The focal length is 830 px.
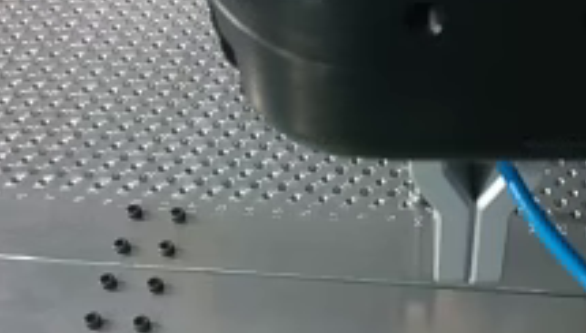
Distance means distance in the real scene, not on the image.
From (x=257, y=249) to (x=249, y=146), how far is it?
0.329ft

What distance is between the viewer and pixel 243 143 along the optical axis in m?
0.639

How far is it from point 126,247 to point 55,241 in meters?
0.050

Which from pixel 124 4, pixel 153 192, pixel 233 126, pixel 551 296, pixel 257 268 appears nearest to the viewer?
pixel 551 296

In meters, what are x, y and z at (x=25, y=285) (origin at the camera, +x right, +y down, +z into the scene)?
(-0.171, 0.077, 0.561)

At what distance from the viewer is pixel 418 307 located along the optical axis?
520 millimetres

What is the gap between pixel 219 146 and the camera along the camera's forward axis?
0.638 m

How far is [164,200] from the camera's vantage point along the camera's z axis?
1.980ft

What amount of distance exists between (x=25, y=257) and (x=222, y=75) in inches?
8.48

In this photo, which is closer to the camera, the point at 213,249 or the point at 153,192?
the point at 213,249

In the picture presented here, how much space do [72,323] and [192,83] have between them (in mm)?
233

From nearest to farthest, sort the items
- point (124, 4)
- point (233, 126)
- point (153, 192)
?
point (153, 192) < point (233, 126) < point (124, 4)

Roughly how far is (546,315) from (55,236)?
0.333 metres

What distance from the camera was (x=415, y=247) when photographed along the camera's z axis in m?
0.555

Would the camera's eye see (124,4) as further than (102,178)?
Yes

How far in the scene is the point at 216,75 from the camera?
696mm

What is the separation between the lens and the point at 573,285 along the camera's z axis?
52.1 centimetres

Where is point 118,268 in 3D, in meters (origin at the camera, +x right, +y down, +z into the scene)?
(-0.114, 0.068, 0.564)

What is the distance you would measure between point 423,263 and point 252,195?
13.6 centimetres

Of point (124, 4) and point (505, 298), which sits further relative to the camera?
point (124, 4)

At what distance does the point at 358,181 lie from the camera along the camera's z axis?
601 millimetres

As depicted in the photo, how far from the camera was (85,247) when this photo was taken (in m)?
0.580

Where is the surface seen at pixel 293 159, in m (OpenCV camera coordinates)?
(0.000, -0.005, 0.623)
